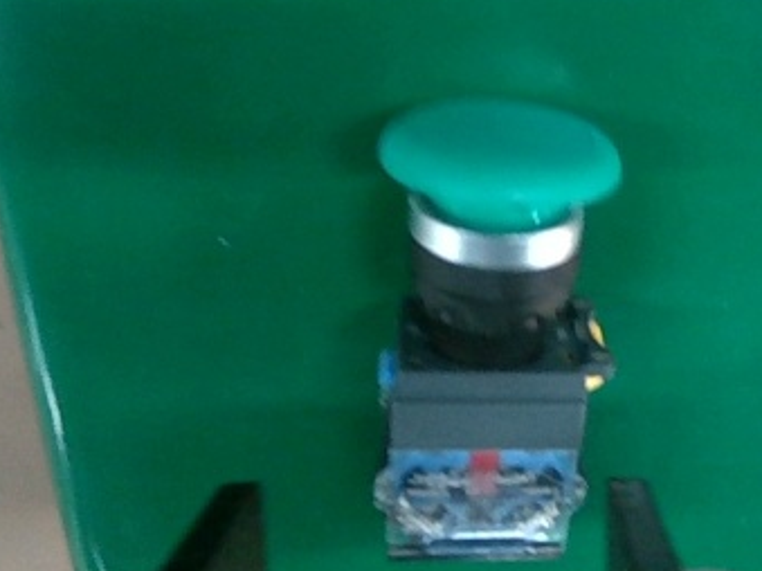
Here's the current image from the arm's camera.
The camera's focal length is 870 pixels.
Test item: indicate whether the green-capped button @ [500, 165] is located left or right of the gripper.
right

